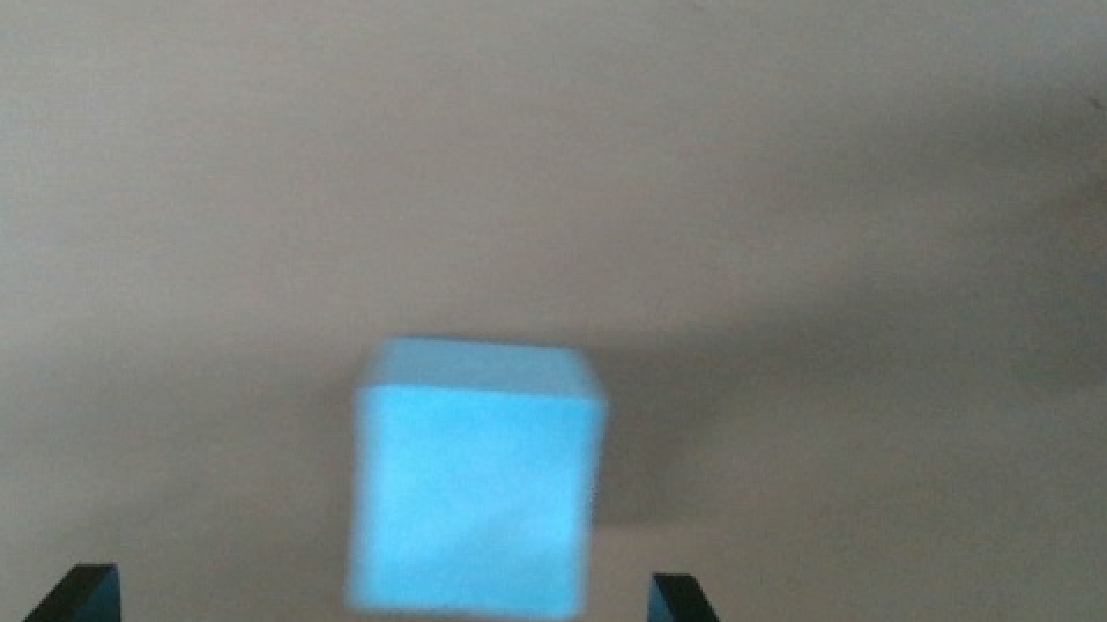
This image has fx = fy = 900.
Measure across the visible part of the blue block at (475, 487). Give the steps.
Real size: about 7.7 cm
Edges: (467, 615), (486, 343)
Size in pixels = sqrt((486 - 467)^2 + (615 - 343)^2) = 273 px
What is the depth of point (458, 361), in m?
0.256
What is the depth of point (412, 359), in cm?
25.7
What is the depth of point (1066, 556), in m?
0.285
